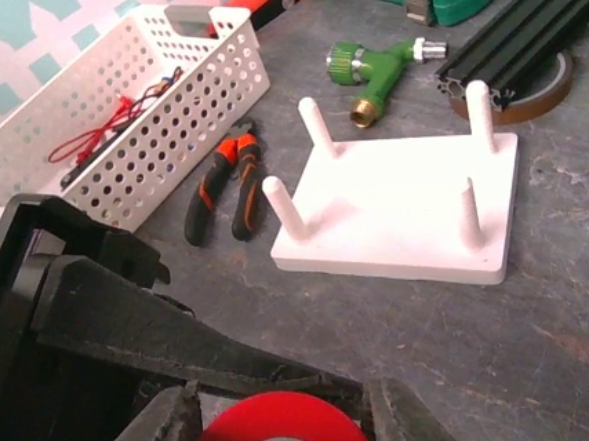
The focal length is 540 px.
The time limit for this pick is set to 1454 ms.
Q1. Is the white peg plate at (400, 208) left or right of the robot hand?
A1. Right.

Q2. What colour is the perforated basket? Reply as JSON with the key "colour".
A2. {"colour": "white"}

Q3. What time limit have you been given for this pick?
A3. 1454 ms

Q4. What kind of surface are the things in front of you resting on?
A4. They are resting on a dark grey, stone-like surface.

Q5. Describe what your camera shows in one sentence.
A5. A white board with four upright pegs sits near a pair of pliers, a green fitting with metal ends, some dark metal bars and a white perforated basket, with a black gripper holding something red in the foreground.

